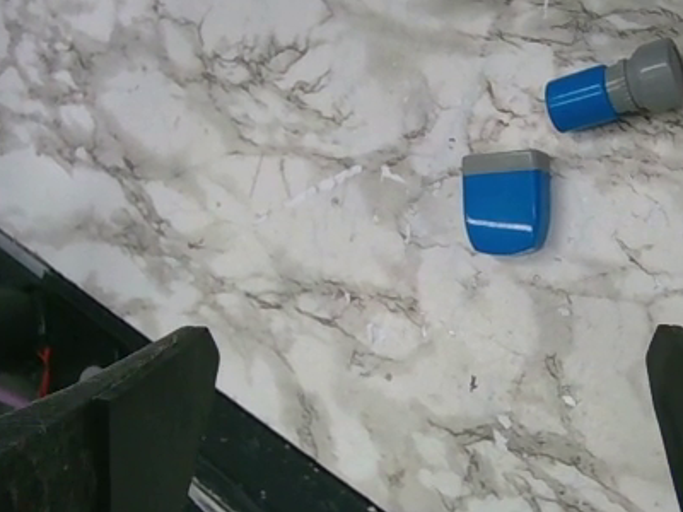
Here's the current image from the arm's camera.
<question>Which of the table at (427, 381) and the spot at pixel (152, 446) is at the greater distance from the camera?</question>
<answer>The table at (427, 381)</answer>
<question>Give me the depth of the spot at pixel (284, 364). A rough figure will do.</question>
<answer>47 cm</answer>
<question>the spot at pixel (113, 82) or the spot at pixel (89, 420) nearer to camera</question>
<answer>The spot at pixel (89, 420)</answer>
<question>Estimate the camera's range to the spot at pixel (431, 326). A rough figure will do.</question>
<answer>41 cm</answer>
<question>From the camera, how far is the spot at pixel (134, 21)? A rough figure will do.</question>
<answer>56 cm</answer>
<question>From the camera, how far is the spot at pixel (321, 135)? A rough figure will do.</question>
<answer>46 cm</answer>
